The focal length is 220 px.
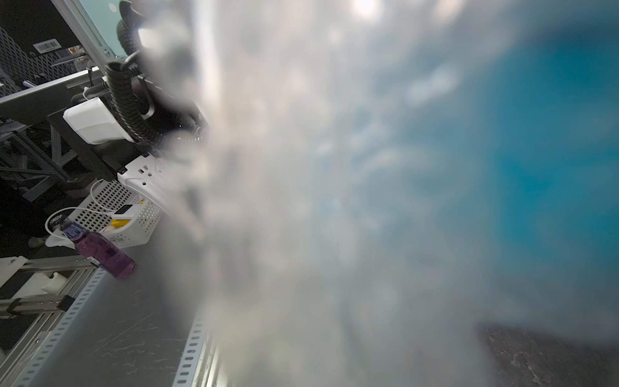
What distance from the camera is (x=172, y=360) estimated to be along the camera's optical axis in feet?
1.404

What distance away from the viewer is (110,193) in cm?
80.3

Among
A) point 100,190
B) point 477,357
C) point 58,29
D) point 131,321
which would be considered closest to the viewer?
point 477,357

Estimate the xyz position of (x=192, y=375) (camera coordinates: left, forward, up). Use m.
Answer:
(0.209, 0.404, -0.328)

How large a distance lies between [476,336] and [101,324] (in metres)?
0.788

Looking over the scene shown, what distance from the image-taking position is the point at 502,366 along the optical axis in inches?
13.17

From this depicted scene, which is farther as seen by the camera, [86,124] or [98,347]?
[98,347]

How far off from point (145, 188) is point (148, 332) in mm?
306

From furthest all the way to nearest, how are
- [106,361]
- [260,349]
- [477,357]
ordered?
[106,361], [477,357], [260,349]

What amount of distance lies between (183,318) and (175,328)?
0.021 metres

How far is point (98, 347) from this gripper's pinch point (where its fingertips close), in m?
0.654

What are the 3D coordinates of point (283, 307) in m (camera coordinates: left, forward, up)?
(0.044, 0.459, -0.237)

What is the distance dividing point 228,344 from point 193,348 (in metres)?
0.073

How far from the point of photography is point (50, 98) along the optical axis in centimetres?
63.7

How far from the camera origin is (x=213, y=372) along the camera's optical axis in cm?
40.1

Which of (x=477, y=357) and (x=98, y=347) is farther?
(x=98, y=347)

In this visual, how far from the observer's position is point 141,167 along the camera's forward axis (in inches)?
16.12

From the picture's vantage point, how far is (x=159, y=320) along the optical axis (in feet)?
1.612

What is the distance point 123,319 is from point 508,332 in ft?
2.567

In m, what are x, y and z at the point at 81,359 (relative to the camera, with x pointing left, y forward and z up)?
(0.480, 0.465, -0.345)

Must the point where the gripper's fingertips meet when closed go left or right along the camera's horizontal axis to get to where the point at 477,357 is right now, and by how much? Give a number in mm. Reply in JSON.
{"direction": "right", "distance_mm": 279}

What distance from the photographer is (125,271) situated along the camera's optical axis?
1.951 feet

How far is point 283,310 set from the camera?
0.455 metres

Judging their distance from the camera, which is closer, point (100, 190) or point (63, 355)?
point (63, 355)

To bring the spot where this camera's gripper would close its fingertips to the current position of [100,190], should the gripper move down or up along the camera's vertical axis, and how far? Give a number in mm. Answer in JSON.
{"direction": "up", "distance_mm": 39}

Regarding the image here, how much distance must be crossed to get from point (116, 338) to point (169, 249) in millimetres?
213

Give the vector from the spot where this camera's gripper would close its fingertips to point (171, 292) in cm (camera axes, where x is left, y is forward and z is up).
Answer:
(32.9, 44.0, -19.1)
